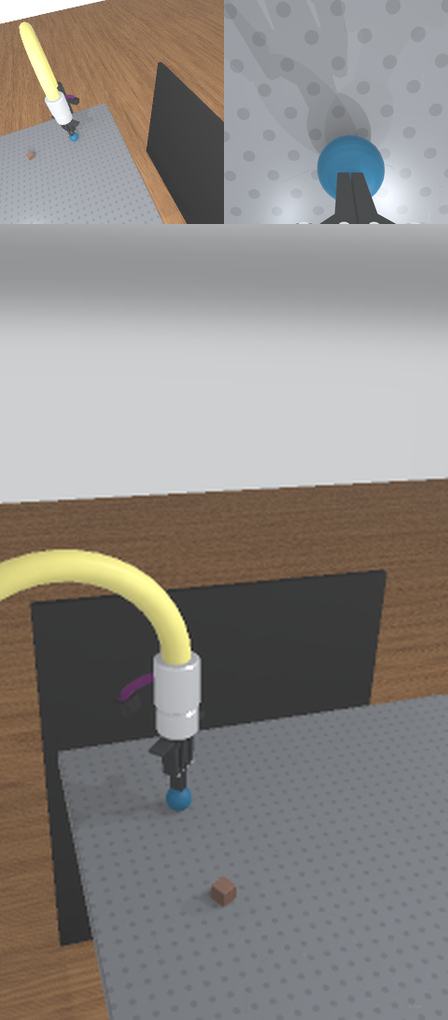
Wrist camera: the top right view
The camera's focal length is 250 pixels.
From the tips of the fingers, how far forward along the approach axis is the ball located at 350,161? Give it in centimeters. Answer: ~0.5 cm
